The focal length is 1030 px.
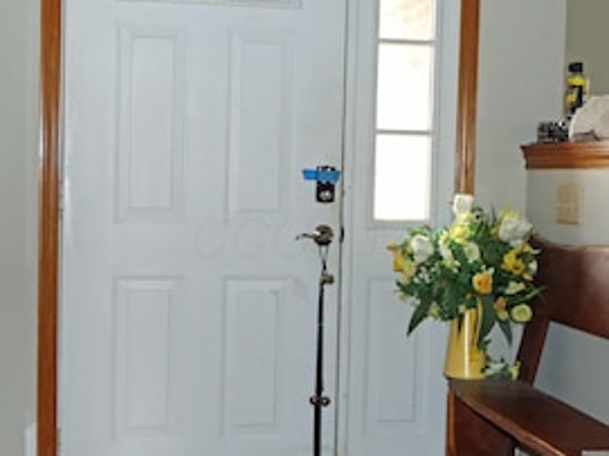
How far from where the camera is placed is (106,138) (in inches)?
130

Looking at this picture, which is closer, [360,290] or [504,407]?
[504,407]

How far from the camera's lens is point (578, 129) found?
10.4 ft

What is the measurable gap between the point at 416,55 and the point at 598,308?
3.63ft

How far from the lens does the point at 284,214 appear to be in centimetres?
342

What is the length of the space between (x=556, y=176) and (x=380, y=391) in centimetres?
94

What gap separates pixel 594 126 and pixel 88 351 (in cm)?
175

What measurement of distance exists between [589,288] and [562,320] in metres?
0.23

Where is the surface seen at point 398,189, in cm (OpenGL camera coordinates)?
(32, 13, -350)

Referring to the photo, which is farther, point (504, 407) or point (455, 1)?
point (455, 1)

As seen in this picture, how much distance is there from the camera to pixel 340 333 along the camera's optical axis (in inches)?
137

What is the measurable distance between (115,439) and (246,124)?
1114mm

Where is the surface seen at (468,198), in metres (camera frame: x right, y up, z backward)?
(0.52, 0.09, -3.26)

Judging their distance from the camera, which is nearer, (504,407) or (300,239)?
(504,407)

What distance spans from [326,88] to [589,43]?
232cm

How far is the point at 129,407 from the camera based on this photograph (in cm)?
337

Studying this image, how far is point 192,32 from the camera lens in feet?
10.9

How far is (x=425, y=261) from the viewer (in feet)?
10.5

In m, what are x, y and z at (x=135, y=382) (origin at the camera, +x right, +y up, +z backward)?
(-0.55, -0.51, -3.37)

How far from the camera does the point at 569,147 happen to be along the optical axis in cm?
316

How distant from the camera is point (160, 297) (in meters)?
3.37
